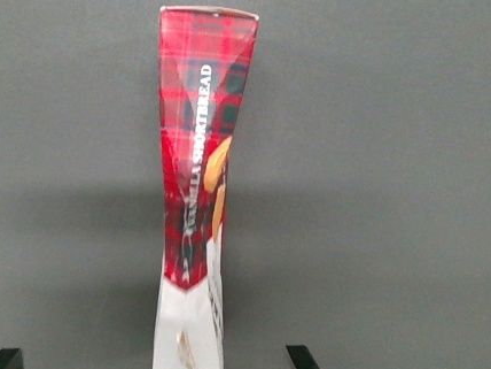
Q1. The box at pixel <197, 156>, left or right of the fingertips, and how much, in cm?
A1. Right 1.8cm

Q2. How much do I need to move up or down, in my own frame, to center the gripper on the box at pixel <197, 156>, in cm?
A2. Up 6.9cm

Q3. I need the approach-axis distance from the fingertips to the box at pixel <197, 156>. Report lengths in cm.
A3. Approximately 3.6cm

